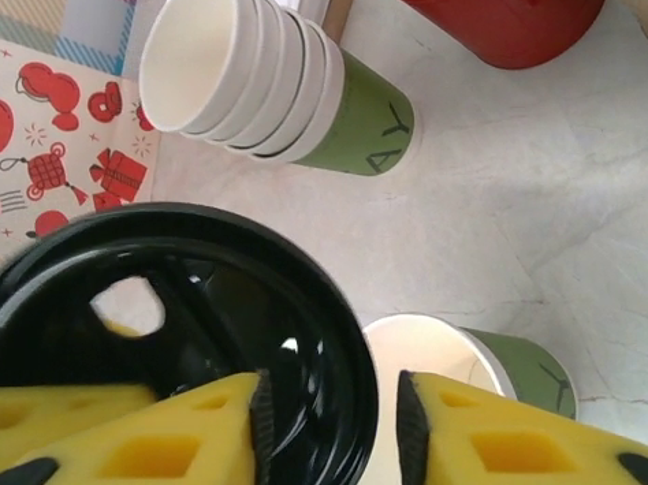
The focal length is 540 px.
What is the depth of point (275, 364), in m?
0.125
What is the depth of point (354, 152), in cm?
33.2
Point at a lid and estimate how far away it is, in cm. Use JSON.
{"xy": [250, 305], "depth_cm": 12.0}
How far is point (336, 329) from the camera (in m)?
0.113
